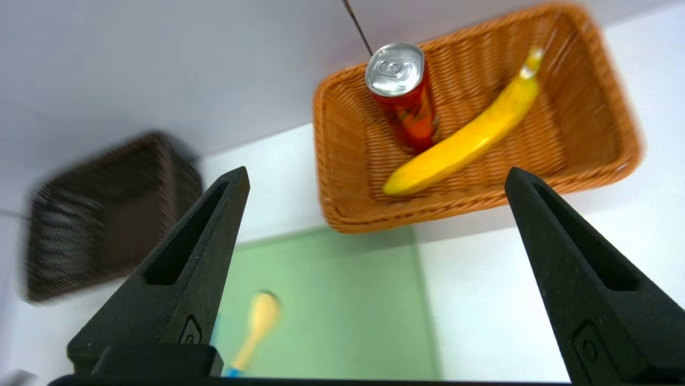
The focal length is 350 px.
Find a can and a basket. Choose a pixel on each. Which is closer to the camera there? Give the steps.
Can: at (398, 82), depth ≈ 31.2 cm
Basket: at (110, 205), depth ≈ 62.3 cm
Comparison: 31.2 < 62.3
Answer: can
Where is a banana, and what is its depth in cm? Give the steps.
Location: (431, 166)
Edge pixels: (403, 195), (536, 77)
Apparent size = √((536 − 403)² + (195 − 77)²) = 178 px
True size ≈ 17.7 cm
Depth = focal length × true size ÷ apparent size = 350 × 17.7 ÷ 178 = 34.8 cm
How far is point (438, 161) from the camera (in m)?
0.385
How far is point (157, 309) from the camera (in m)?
0.068
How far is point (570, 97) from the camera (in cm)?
35.7
